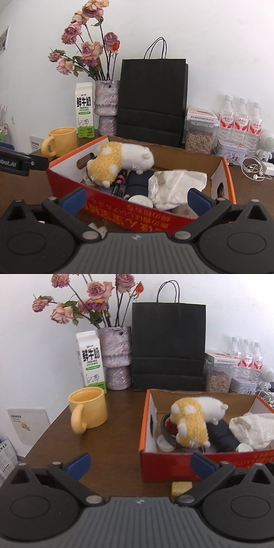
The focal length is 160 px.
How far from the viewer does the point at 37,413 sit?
84.5cm

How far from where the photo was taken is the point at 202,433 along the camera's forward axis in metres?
0.248

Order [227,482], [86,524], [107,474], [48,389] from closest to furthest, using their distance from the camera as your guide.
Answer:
[86,524], [227,482], [107,474], [48,389]

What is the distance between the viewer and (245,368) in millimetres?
535

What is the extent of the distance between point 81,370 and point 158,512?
542 mm

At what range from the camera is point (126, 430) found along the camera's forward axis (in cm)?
37.1

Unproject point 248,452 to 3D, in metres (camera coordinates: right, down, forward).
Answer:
(0.166, 0.061, 0.185)

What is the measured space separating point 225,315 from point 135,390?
50.0 cm

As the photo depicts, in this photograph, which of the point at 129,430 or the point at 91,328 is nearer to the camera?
the point at 129,430

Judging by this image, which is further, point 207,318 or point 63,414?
point 207,318

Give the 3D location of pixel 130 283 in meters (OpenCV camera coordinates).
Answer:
(-0.020, -0.370, 0.344)

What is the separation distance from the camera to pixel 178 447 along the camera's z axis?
287 mm

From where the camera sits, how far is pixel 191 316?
1.411 feet

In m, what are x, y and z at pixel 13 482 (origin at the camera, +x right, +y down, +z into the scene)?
(-0.070, 0.040, 0.062)

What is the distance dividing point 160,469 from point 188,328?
45.1 cm

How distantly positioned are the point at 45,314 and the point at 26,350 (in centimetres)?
22.7

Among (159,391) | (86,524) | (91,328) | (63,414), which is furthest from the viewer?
(91,328)

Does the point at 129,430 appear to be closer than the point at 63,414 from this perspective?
Yes

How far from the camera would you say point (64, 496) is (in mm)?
56

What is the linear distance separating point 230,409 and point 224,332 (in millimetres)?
359

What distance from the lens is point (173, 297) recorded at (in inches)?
19.13

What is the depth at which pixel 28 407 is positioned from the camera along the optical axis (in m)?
0.844

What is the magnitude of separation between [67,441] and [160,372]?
382 millimetres
